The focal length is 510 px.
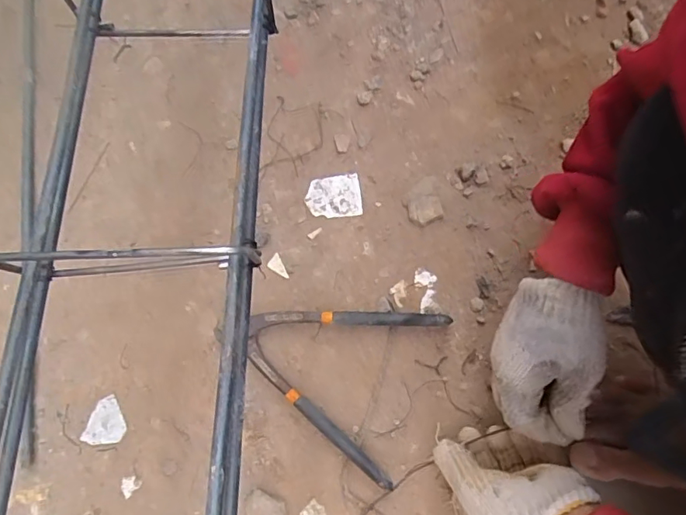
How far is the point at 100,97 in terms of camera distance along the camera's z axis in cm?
61.0

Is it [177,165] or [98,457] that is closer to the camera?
[98,457]

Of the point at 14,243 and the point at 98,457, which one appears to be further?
the point at 14,243

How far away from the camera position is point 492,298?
0.52 metres

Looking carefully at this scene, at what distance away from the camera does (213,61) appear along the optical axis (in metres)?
0.61

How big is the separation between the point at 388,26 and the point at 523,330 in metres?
0.42

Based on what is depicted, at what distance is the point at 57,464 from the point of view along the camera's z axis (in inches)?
19.25

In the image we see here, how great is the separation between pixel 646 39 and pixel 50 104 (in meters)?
0.71

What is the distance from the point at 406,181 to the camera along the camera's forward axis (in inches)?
22.18

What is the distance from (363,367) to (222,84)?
367 mm

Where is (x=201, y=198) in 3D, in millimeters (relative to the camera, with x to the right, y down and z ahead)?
(-156, -66, 567)

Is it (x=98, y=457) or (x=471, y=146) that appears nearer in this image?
(x=98, y=457)

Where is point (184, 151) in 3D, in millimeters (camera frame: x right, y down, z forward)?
(-181, -121, 585)

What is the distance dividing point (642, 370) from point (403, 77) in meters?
0.40

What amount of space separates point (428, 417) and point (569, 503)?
0.561ft

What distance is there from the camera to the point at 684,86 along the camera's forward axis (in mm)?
192

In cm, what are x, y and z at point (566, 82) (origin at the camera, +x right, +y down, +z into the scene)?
(24.9, -19.6, 57.4)

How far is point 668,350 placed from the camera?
24.0 cm

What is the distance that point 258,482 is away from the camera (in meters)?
0.47

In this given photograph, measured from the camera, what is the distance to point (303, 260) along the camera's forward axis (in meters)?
0.54

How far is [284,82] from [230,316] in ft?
1.33
